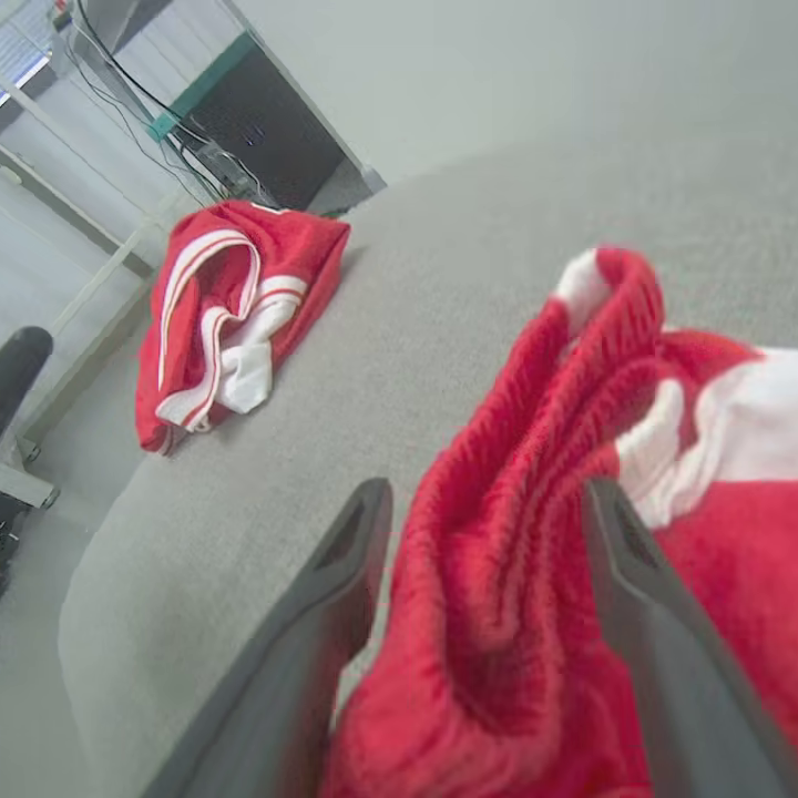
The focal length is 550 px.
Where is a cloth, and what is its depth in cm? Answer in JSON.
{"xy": [248, 278], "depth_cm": 37.5}
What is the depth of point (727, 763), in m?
0.059
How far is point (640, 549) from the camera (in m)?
0.091
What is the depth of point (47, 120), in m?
2.445
